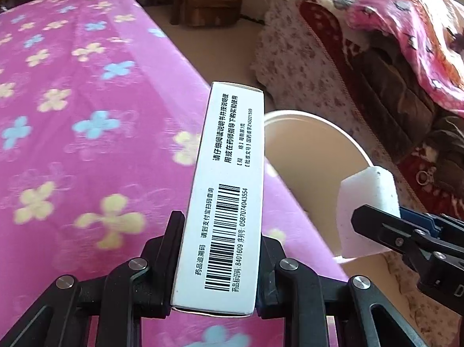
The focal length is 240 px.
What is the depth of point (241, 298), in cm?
6.8
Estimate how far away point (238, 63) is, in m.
1.09
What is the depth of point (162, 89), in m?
0.25
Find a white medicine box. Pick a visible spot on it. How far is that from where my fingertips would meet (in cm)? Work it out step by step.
Where the fingertips would meet: at (212, 225), depth ≈ 13.1 cm
White medicine box: at (223, 195), depth ≈ 8.6 cm
Ahead = object depth - fingertip depth = 8.6 - 13.1 = -4.5 cm
Right of the fingertips ≈ 0.4 cm
Down from the fingertips ≈ -2.3 cm
Distance = √(ahead² + right² + down²) = √((-4.5)² + 0.4² + (-2.3)²) = 5.1 cm
